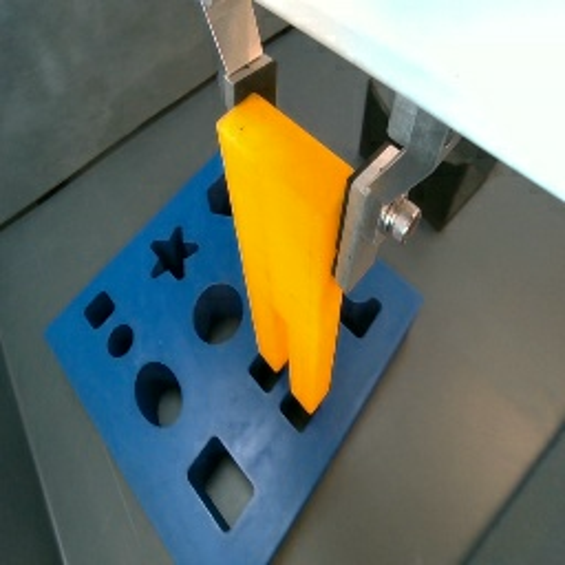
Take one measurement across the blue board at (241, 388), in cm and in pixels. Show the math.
True size ≈ 23.6 cm
Opposite edges: (86, 287), (336, 450)
Size in pixels = √((336 - 86)² + (450 - 287)²) = 298 px
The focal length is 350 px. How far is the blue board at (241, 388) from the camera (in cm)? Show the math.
Depth = focal length · true size / size in pixels = 350 · 23.6 / 298 = 27.7 cm
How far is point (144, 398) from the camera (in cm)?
28.4
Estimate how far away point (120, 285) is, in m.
0.305
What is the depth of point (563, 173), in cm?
6.1
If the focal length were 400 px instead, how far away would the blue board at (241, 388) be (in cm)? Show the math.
Depth = focal length · true size / size in pixels = 400 · 23.6 / 298 = 31.7 cm
